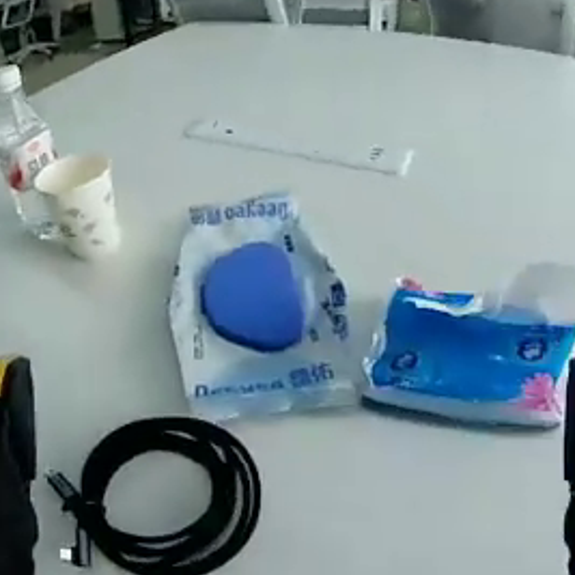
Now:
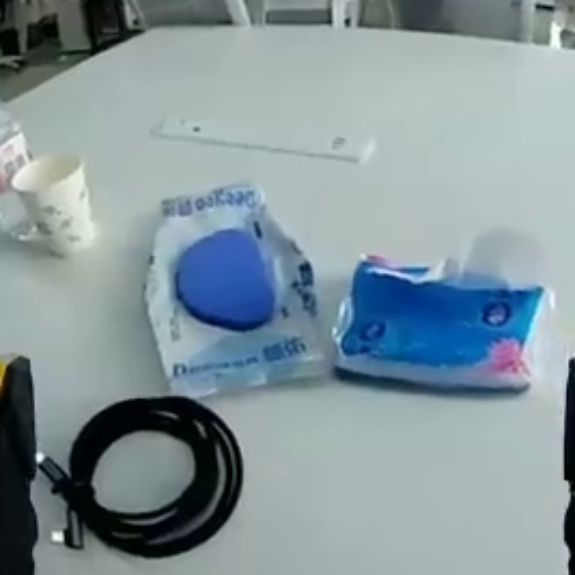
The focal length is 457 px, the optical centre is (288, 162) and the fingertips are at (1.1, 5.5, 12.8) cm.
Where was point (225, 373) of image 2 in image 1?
[248, 397]
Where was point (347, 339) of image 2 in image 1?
[378, 368]
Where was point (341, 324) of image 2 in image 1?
[373, 353]
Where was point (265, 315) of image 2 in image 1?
[293, 336]
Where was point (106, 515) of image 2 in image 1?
[117, 536]
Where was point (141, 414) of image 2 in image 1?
[156, 434]
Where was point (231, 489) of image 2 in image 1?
[248, 516]
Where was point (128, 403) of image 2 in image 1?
[143, 423]
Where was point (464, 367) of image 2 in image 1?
[496, 402]
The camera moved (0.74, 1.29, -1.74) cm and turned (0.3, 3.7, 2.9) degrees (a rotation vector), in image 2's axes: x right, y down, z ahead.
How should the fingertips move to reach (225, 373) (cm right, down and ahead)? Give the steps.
In image 1: (248, 397)
Lens distortion: too large to triangulate
Estimated depth: about 27.8 cm
Right of the camera: about -4.2 cm
Down from the camera: about 14.0 cm
Offset = (right, down, depth) - fingertips = (-4.2, 14.0, 27.8) - (1.1, 5.5, 12.8) = (-5.3, 8.5, 15.0) cm
Between the fingers? no
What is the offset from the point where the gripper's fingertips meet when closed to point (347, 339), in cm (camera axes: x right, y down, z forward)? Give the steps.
In image 1: (378, 368)
Lens distortion: too large to triangulate
Estimated depth: about 28.9 cm
Right of the camera: about 4.0 cm
Down from the camera: about 11.9 cm
Offset = (right, down, depth) - fingertips = (4.0, 11.9, 28.9) - (1.1, 5.5, 12.8) = (2.9, 6.4, 16.1) cm
Between the fingers? no
